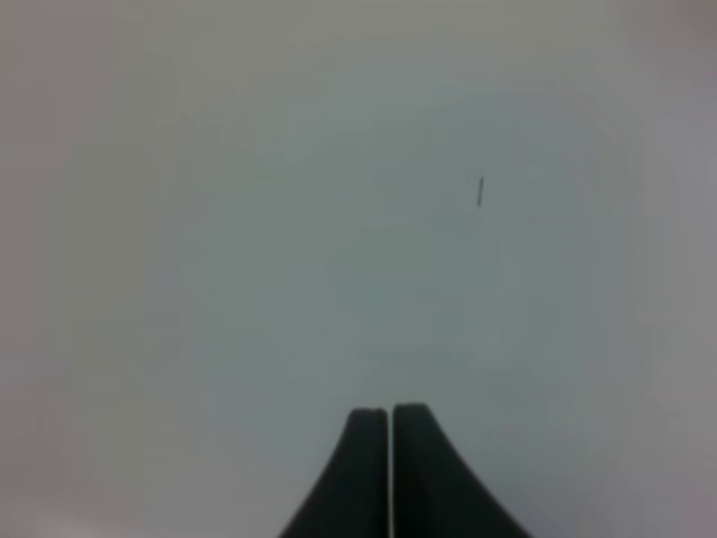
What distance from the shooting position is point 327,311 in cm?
35.9

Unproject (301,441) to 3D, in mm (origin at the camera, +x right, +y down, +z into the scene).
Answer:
(-26, 81, 328)

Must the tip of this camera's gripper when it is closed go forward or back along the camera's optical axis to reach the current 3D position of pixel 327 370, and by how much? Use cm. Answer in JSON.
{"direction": "forward", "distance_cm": 22.5}

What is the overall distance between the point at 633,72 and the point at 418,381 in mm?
265

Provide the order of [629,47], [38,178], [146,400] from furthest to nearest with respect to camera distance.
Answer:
[629,47], [38,178], [146,400]

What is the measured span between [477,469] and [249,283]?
151mm

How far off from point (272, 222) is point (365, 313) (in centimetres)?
7.4

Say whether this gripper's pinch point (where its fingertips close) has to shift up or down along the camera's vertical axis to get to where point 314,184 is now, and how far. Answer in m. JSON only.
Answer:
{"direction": "up", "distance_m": 0.082}

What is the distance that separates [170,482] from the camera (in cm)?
31.5

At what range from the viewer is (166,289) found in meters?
0.355

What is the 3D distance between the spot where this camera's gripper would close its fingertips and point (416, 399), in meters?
0.228

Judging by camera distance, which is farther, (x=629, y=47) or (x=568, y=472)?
(x=629, y=47)

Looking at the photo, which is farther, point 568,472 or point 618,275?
point 618,275

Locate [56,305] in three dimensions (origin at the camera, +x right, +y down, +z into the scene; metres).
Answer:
(-0.153, 0.016, 0.348)

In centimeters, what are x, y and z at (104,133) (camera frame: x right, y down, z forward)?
(-14.5, -8.1, 39.3)

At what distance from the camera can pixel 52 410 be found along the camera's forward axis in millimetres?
324

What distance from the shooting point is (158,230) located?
1.211 ft

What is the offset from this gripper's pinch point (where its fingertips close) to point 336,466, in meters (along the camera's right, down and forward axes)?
(-0.007, -0.003, -0.024)

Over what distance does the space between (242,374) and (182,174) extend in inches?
4.90

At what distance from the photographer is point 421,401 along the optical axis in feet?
1.126

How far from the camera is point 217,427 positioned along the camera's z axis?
0.327 metres

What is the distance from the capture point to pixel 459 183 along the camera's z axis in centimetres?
40.3

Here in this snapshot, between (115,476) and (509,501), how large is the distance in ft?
0.607

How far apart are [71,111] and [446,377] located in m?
0.264

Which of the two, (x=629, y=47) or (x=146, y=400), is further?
(x=629, y=47)

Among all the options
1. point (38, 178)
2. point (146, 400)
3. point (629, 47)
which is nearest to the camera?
point (146, 400)

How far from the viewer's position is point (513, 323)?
36.7cm
